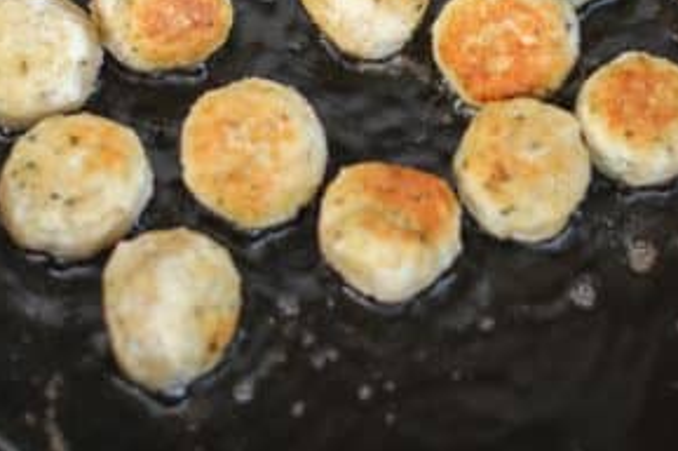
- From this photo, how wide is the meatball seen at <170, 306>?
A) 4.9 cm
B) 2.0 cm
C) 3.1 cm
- C
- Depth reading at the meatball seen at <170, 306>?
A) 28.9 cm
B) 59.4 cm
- B
